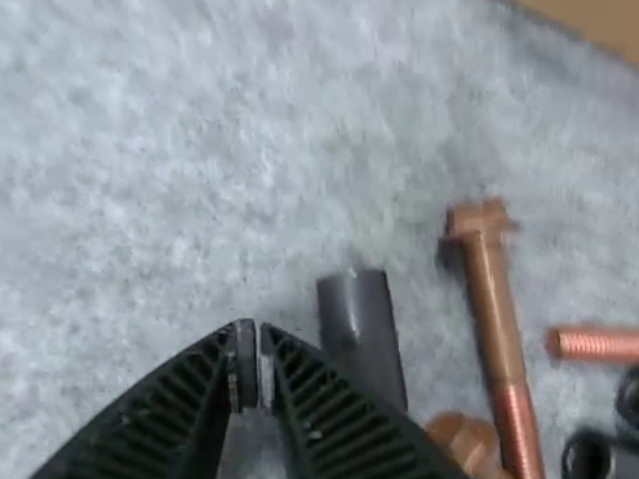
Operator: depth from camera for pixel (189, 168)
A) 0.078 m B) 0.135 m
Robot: B
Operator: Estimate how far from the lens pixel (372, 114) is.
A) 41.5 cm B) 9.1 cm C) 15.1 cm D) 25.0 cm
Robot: C
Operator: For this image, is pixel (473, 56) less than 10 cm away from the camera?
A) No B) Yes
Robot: A
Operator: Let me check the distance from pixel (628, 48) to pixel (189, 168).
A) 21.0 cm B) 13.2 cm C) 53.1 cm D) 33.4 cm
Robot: B
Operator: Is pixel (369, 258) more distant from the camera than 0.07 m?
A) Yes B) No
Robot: A
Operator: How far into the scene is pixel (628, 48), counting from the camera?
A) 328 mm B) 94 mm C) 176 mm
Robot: C
